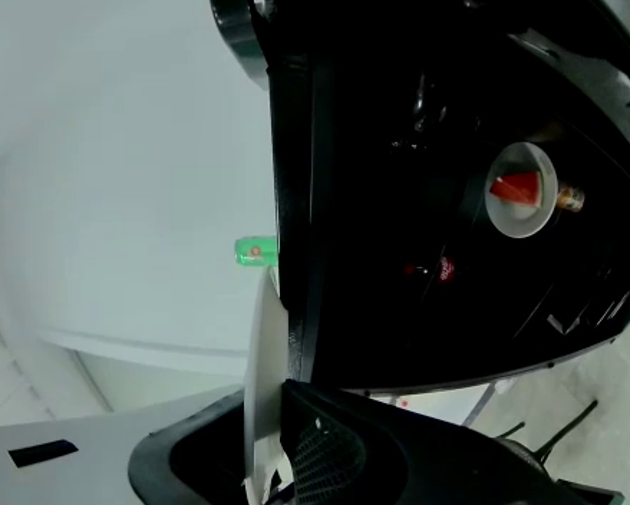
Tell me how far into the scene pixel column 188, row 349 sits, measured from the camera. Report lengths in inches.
24.4 inches
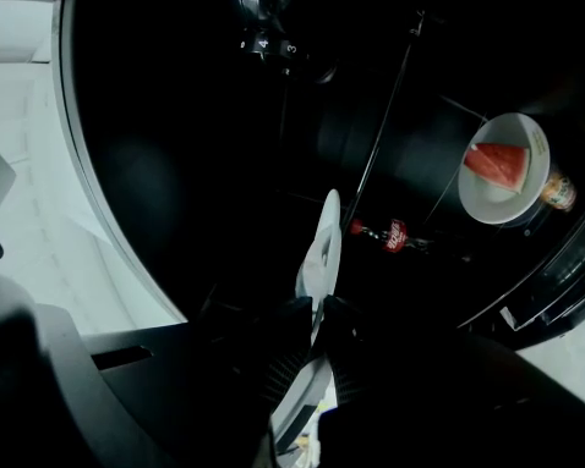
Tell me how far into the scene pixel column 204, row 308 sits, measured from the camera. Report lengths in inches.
8.0 inches
